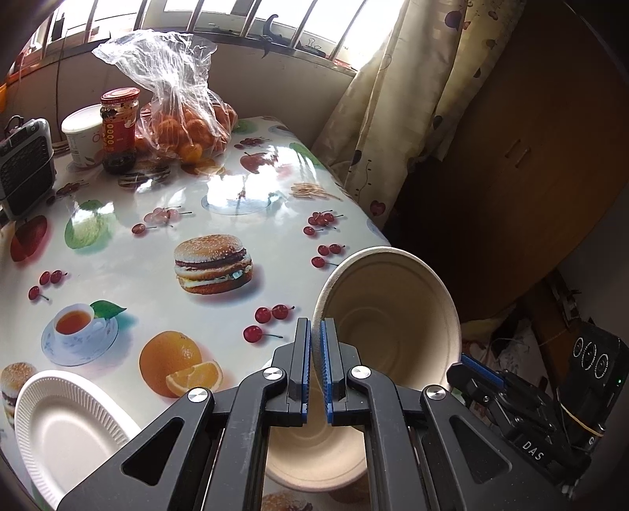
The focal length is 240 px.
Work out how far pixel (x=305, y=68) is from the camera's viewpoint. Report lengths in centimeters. Approx. 52.1 cm.
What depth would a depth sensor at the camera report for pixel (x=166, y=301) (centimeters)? Approx. 21.8 cm.
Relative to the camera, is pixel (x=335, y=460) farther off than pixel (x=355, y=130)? No.
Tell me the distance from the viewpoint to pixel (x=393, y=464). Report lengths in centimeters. Approx. 4.1 cm.
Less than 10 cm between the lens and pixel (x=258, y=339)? No.
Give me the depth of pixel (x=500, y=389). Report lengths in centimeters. Approx. 11.7 cm.
